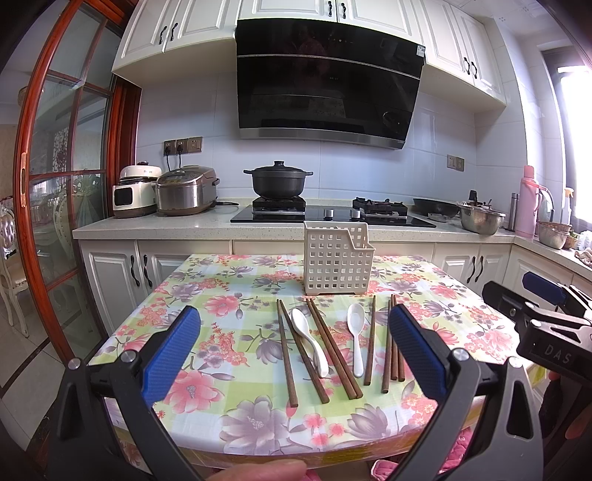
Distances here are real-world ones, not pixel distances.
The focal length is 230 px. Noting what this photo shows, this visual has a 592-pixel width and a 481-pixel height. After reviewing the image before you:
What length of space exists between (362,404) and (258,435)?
0.127 m

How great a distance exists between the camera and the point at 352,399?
0.227 m

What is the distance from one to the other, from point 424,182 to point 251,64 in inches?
48.09

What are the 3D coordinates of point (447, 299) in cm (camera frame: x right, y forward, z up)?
(36.8, 45.0, -13.4)

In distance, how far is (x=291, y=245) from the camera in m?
0.729

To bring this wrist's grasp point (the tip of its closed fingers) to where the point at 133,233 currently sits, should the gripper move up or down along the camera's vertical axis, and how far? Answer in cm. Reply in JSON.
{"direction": "up", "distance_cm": 7.2}

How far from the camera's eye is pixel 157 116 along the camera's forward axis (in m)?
1.075

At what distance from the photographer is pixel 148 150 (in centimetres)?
113.2

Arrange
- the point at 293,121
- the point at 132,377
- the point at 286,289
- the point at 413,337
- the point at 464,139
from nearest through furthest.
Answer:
the point at 132,377 < the point at 413,337 < the point at 286,289 < the point at 293,121 < the point at 464,139

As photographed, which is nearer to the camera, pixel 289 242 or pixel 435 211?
pixel 289 242

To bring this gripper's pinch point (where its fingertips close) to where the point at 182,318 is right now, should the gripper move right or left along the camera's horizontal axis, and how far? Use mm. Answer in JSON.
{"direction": "left", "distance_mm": 53}

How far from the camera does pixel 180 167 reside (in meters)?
1.181

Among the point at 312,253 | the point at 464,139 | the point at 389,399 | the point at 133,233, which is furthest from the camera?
the point at 464,139

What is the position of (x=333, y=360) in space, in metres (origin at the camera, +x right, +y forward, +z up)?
(0.055, 0.294, -0.167)

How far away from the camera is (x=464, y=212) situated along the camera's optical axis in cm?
79.6

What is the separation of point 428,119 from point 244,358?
1.617 meters

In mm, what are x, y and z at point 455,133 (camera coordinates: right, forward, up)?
(1134, 1178, 781)

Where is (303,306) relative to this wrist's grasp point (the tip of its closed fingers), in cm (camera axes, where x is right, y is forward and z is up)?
(1.6, 31.4, -9.1)

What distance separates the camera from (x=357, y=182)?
1264 mm

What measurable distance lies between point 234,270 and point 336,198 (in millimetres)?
854

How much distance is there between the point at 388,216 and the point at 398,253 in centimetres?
23.2

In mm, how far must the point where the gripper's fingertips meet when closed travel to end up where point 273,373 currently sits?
202

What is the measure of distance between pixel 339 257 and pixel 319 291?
88 millimetres

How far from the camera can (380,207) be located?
3.051 feet

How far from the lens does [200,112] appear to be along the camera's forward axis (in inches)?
43.13

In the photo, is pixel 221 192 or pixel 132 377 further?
pixel 221 192

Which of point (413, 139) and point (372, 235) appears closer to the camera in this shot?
point (372, 235)
